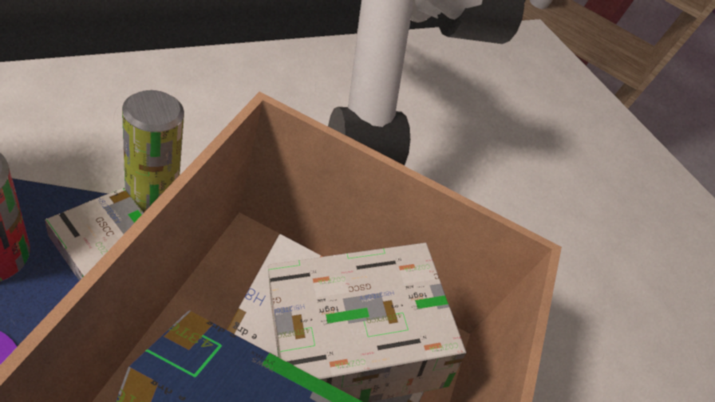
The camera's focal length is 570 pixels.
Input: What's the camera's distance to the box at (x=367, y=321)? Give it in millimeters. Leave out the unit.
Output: 415
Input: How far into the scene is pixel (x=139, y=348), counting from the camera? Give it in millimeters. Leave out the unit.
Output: 510
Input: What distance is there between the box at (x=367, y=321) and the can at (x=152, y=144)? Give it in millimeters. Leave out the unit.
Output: 257
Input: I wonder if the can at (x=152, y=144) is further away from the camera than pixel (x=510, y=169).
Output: no
